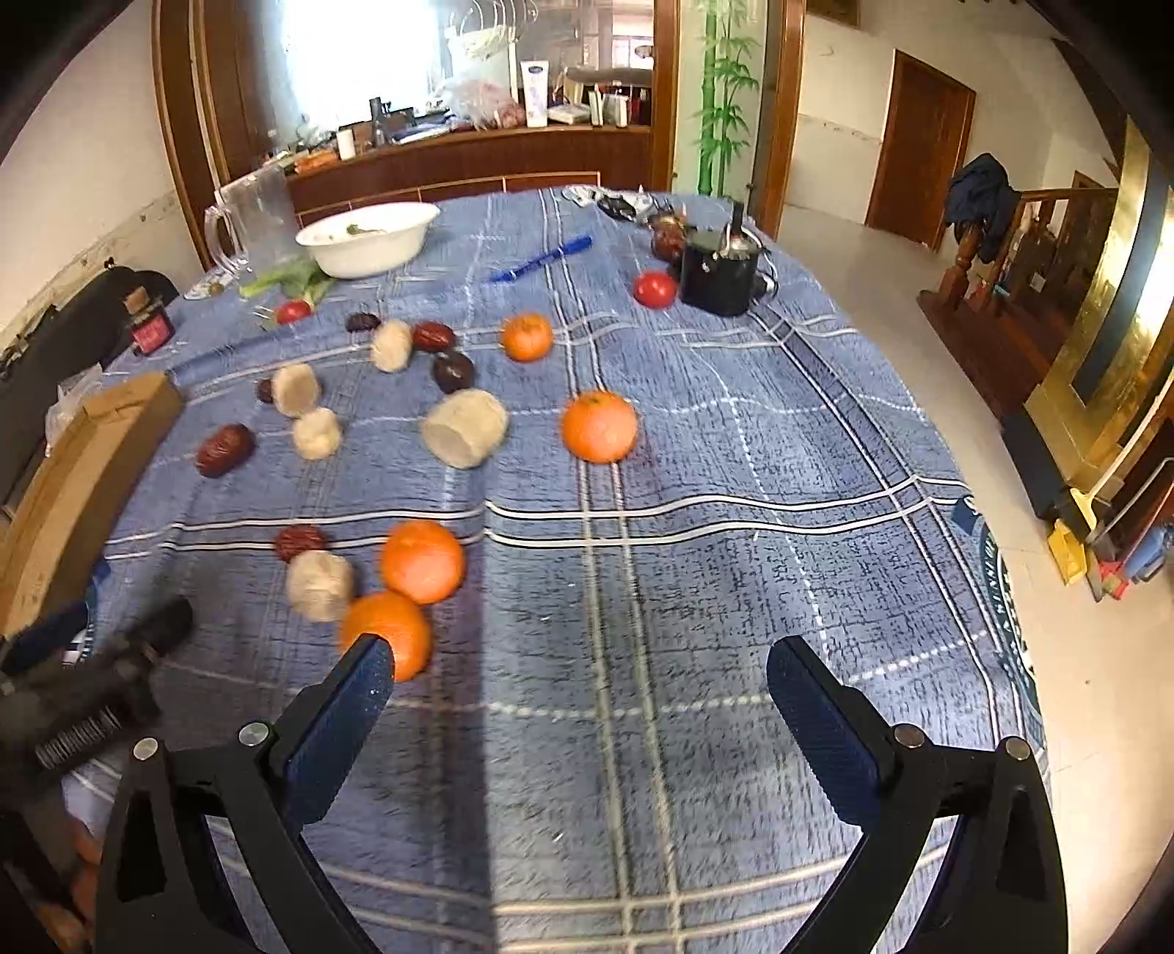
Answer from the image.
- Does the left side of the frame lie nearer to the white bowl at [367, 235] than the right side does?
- yes
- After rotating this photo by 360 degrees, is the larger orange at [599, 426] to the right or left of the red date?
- right
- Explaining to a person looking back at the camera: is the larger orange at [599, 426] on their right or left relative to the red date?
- left
